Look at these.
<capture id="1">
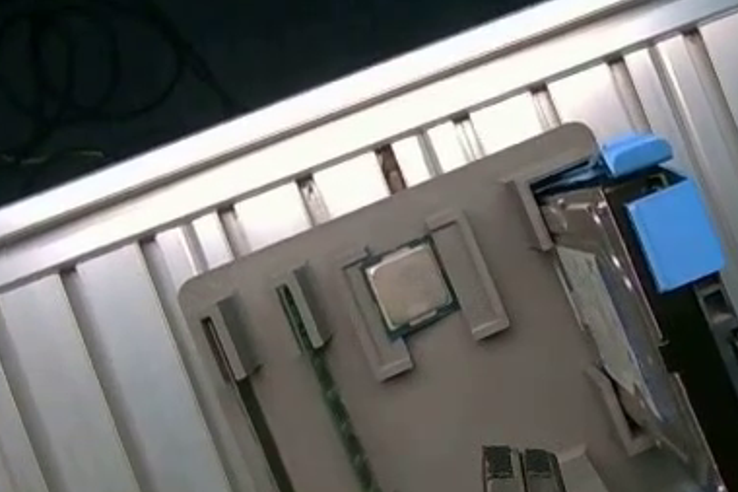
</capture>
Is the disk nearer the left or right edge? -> right
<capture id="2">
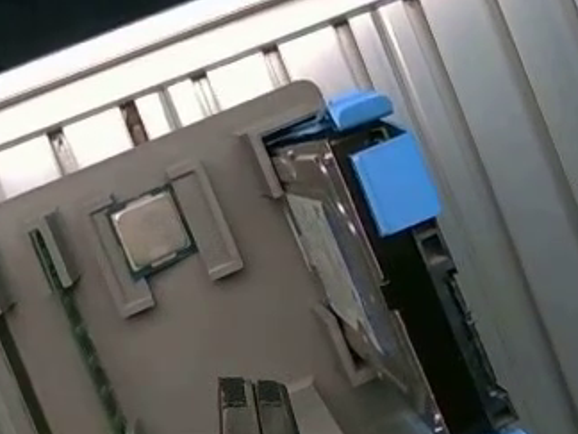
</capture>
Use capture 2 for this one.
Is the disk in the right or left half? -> right
